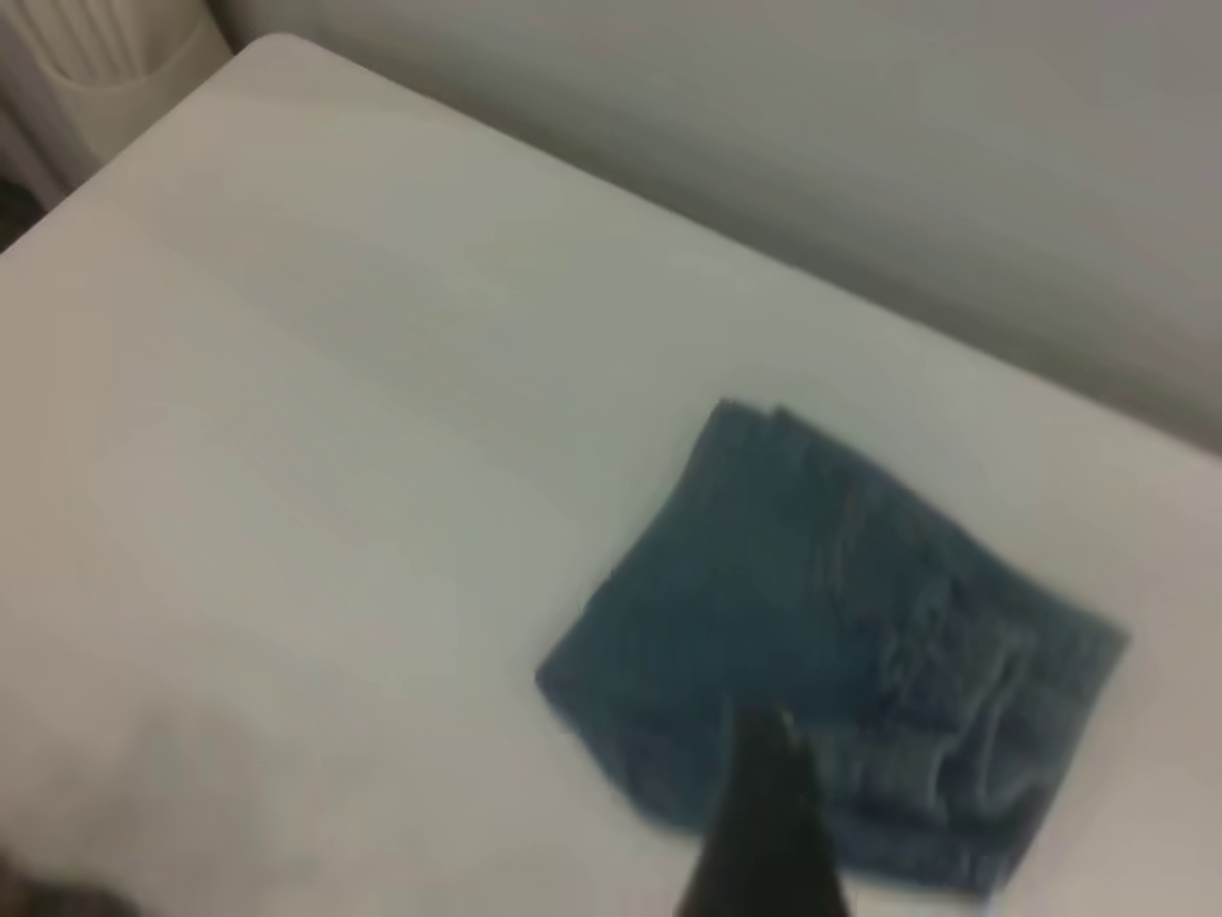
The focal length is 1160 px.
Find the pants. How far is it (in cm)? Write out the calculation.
Pixel: (821, 631)
Edges: (628, 551), (1039, 827)
Span in the image = √((1039 - 628)² + (827 - 551)²) = 495 px
Real span ≈ 26.2 cm
Depth = focal length × real span / span in the image = 1160 × 26.2 / 495 = 61.4 cm
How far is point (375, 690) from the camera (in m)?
0.679
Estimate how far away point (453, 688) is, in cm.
67.3
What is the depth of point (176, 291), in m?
0.863
